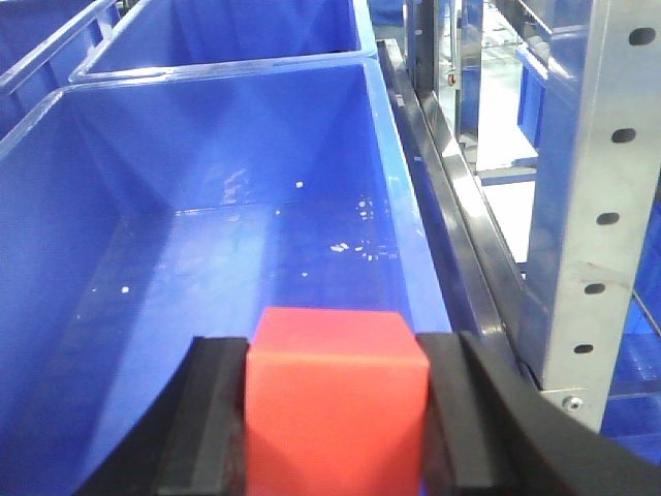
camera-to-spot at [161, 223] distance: 617 mm
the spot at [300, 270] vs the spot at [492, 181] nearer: The spot at [300, 270]
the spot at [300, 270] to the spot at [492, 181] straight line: 582 mm
